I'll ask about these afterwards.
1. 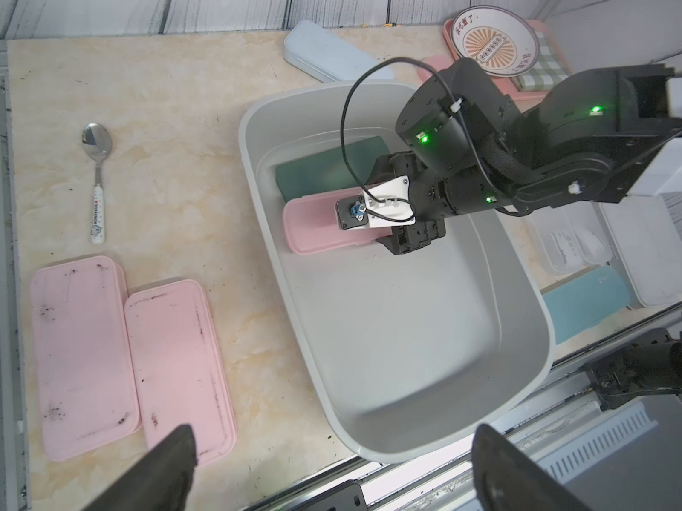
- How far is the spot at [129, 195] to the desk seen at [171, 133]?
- 4.4 in.
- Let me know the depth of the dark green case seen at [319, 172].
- 17.4 in.
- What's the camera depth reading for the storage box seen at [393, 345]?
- 15.8 in.
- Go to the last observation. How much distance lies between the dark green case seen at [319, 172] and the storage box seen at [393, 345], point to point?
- 10.3 in.
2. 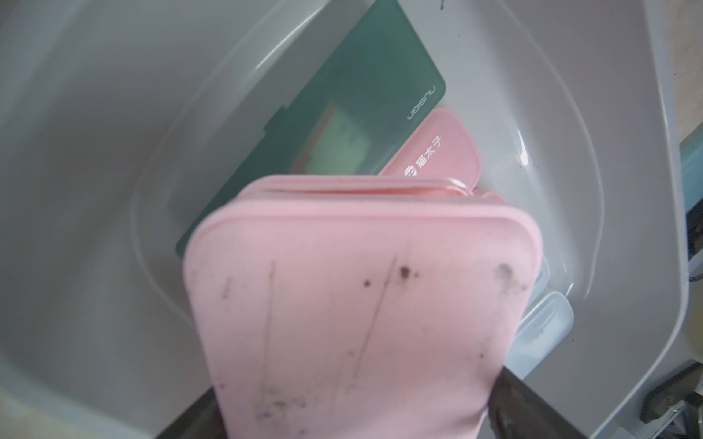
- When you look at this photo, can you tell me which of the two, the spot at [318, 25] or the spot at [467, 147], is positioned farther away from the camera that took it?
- The spot at [467, 147].
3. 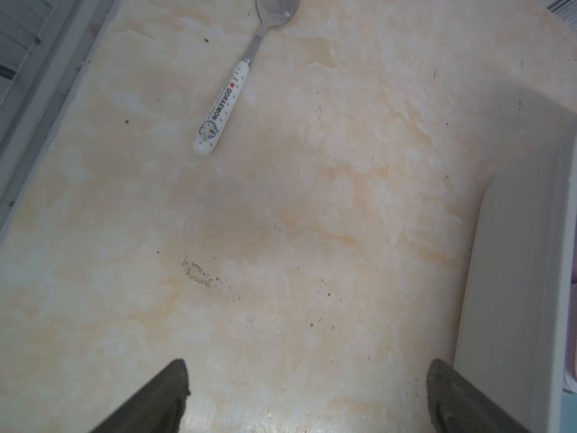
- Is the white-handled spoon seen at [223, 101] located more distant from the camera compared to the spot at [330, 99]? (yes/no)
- No.
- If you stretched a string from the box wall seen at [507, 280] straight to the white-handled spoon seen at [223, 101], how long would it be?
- 10.3 in.
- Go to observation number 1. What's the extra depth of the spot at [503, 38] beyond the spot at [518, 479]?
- 23.4 in.
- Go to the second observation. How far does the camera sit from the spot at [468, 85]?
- 7.3 in.
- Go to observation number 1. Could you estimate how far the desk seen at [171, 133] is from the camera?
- 17.2 in.
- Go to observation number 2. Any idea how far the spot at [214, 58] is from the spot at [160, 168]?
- 2.8 in.
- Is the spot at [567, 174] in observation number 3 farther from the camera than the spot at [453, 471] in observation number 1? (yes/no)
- No.
